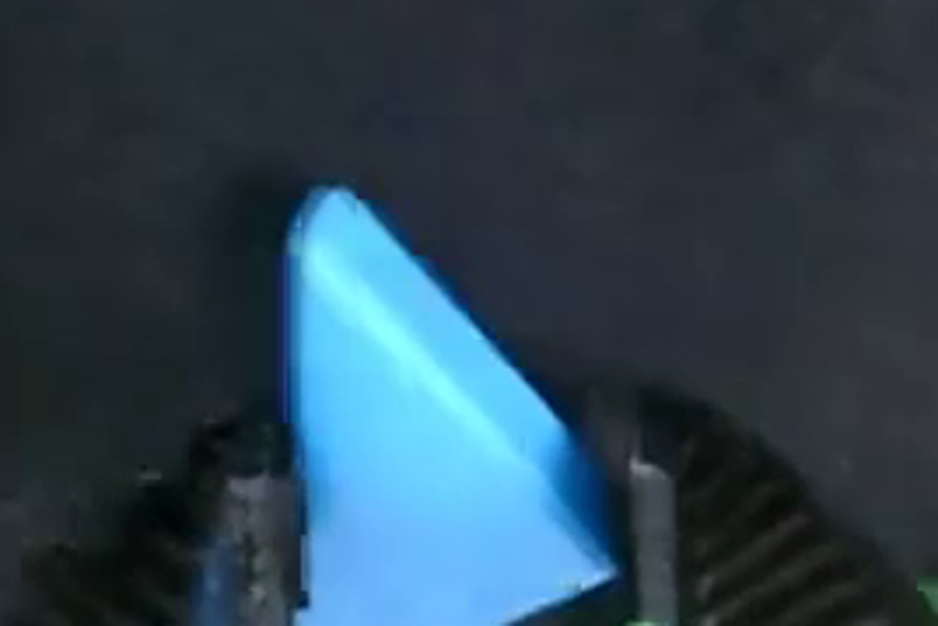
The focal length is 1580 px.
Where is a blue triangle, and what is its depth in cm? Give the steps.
Position in the image: (449, 484)
Edges: (304, 451), (577, 448)
Span in the image = √((577 - 304)² + (451 - 448)²) = 273 px
Real span ≈ 2.2 cm
Depth = focal length · real span / span in the image = 1580 · 2.2 / 273 = 12.7 cm
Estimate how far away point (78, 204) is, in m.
0.125
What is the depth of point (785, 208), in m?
0.119
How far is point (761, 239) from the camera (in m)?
0.121
